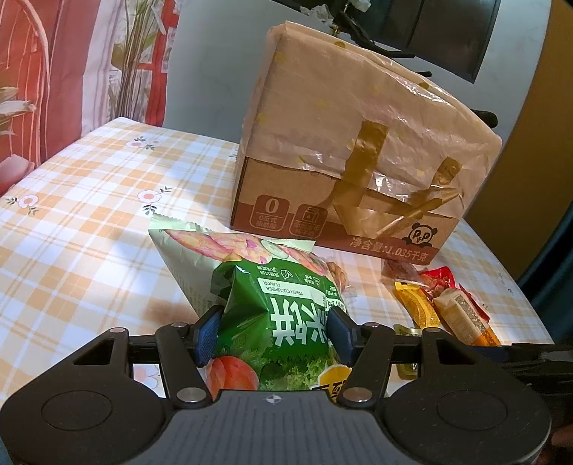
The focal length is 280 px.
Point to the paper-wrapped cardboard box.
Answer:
[356,148]

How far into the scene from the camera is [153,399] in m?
0.052

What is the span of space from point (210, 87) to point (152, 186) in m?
1.005

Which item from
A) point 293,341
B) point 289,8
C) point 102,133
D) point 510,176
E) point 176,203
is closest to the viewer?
point 293,341

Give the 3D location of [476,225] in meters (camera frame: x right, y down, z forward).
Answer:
(0.651, -0.030, 0.804)

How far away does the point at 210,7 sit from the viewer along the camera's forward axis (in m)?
0.853

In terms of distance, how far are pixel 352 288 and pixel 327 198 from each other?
0.099 meters

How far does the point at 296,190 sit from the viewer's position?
282 millimetres

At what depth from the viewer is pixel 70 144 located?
0.365 metres

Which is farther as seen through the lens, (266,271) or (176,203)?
(176,203)

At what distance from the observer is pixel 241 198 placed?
284 mm

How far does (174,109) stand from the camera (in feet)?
3.430

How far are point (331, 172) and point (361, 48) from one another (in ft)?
0.414

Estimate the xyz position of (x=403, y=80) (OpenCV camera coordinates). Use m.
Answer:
(0.109, -0.141, 0.218)

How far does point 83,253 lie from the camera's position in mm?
212

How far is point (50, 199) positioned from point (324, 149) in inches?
12.59

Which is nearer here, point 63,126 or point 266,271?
point 266,271

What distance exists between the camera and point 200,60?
992 mm

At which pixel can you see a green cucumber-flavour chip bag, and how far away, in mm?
(277, 314), 118 mm
